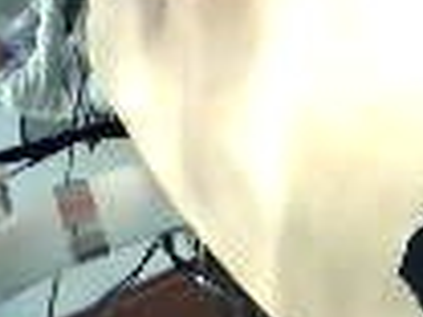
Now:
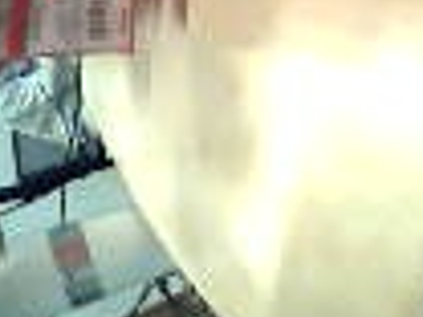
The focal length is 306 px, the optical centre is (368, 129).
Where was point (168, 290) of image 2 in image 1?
[174, 251]
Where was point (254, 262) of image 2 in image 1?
[259, 197]
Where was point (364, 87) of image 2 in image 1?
[373, 3]
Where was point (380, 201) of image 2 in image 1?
[386, 116]
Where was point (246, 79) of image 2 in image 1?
[257, 10]
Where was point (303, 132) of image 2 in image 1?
[312, 54]
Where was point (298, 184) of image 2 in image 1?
[306, 109]
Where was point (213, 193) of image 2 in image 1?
[220, 130]
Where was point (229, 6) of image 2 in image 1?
out of view
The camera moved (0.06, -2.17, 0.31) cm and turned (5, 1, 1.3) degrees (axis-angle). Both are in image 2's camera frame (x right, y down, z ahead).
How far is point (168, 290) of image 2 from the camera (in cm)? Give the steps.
Match in image 1: (174, 251)
Lens distortion: too large to triangulate
Depth: about 39.7 cm
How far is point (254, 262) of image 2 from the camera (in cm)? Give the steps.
Match in image 1: (259, 197)
Lens distortion: too large to triangulate
Depth: about 16.9 cm
